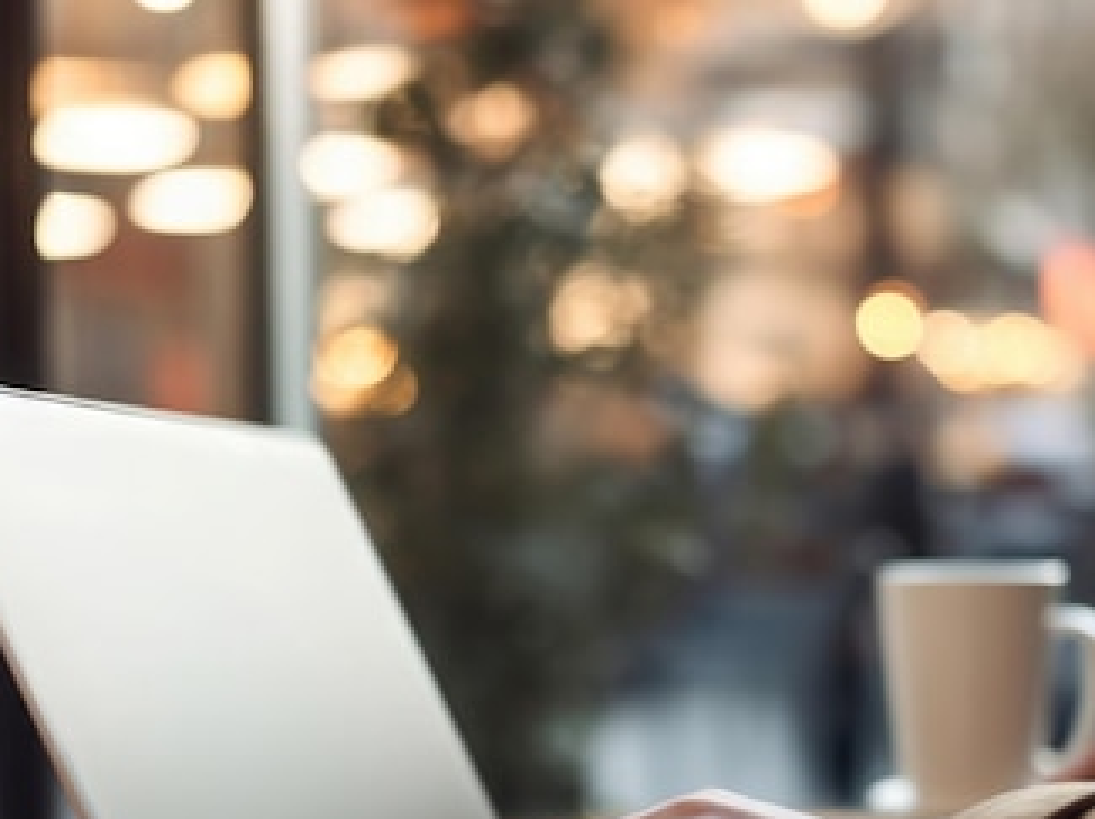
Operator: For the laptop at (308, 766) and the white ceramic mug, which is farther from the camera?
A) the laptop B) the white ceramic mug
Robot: B
